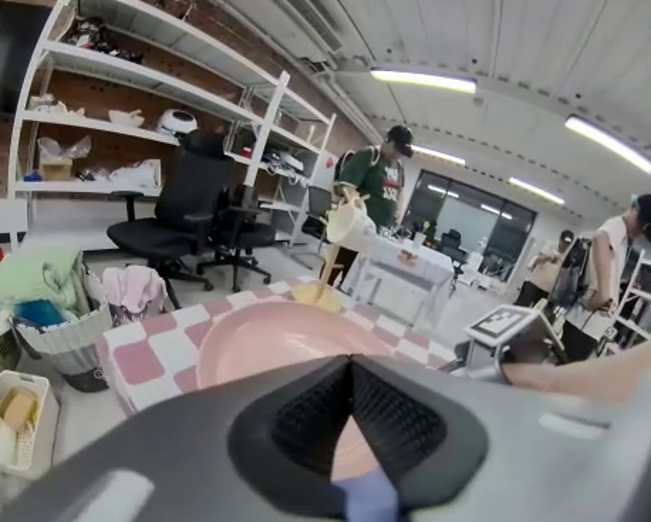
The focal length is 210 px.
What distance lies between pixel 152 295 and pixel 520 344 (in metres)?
1.351

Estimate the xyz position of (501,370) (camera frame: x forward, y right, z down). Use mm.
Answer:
(135, 145, 94)

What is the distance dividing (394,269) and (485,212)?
15.677 ft

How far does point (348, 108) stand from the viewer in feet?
10.645

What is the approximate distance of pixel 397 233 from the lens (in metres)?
1.482

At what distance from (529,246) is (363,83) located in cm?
527.4

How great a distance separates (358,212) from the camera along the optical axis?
1.585ft

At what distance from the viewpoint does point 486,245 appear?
4533mm

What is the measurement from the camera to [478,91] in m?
1.626

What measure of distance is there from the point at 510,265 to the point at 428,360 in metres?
5.762

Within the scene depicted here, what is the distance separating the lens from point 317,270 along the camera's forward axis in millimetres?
2615

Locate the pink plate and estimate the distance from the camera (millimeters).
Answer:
(283, 336), 289 millimeters

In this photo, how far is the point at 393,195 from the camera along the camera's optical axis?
1.514 m

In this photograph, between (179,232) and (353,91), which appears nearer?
(179,232)

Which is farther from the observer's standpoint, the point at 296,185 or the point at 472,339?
the point at 296,185

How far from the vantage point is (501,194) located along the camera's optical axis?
416.8 centimetres

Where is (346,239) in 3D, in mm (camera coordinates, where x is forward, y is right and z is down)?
(482, 47, -49)
